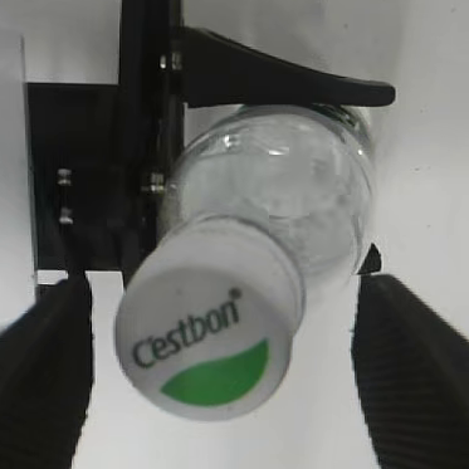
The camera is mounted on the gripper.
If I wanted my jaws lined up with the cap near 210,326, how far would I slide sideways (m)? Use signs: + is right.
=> -0.003
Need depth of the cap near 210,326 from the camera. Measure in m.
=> 0.097
